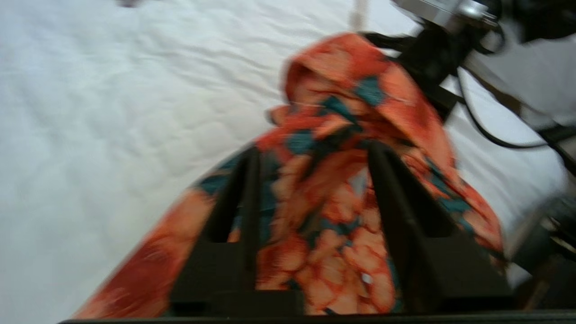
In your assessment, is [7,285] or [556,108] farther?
[556,108]

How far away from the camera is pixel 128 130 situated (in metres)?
0.511

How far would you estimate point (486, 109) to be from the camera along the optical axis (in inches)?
24.53

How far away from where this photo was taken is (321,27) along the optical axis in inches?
25.90

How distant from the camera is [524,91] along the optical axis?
0.956 m

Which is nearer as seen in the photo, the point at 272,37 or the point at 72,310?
the point at 72,310

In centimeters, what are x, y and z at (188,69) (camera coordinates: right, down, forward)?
(-20.1, -18.5, 57.5)

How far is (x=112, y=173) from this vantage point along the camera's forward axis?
47.8 cm

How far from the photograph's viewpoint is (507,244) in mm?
525

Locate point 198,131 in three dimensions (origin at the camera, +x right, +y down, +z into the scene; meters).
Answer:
(-0.164, -0.059, 0.522)

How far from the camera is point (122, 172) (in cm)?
48.0

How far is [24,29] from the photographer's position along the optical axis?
0.576 m

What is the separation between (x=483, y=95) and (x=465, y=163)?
19.1cm

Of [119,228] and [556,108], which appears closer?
[119,228]

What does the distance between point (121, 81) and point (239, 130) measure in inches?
9.78

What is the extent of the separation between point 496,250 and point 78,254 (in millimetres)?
669

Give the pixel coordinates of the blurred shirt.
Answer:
[342, 99]

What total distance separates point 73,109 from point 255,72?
0.337m
